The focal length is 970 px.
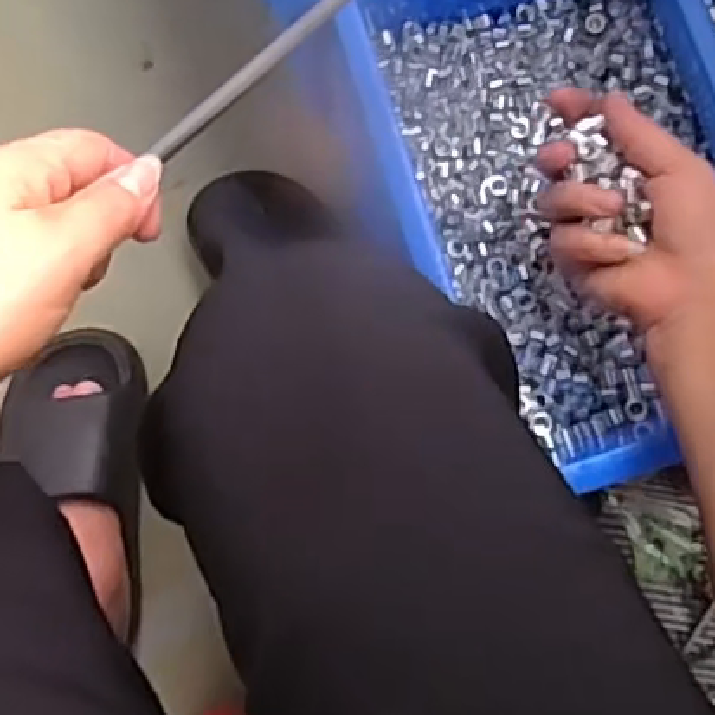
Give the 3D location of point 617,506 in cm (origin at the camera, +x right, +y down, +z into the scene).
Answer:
(18.3, 10.0, 70.8)

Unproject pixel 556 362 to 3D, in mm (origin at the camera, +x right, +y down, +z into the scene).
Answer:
(116, 1, 569)

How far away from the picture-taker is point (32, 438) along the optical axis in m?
0.760

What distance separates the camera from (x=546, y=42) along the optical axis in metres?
0.599

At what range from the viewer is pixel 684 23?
1.639 ft

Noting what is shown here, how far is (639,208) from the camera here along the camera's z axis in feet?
1.573

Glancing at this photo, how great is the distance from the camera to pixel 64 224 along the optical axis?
0.319 metres

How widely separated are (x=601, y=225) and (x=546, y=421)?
0.134 metres

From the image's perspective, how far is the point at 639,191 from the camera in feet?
1.576

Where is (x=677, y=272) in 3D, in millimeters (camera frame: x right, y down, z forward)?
(155, -42, 468)

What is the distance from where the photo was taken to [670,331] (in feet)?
1.527

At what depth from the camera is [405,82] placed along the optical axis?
0.585 meters

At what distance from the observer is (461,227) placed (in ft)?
1.923
